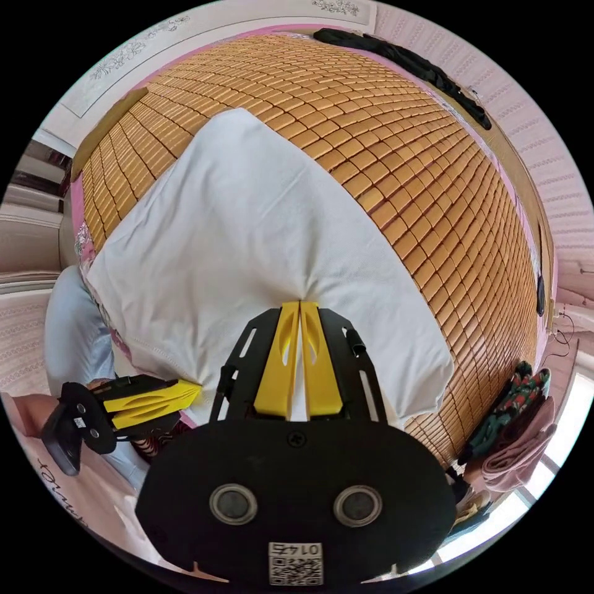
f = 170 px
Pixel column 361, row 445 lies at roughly 41 millimetres from the camera.
